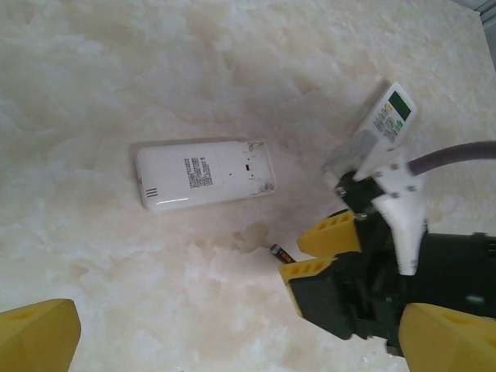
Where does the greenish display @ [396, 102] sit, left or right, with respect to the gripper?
right
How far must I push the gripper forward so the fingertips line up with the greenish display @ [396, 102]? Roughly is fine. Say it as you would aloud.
fifteen inches
